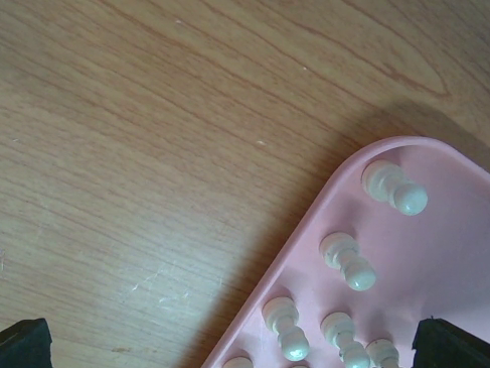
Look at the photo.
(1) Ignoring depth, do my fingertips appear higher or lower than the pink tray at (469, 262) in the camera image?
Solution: lower
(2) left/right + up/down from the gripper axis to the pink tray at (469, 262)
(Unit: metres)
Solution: 0.115 m right, 0.035 m down
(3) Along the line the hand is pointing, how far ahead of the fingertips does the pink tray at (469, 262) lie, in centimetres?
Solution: 8.8 cm
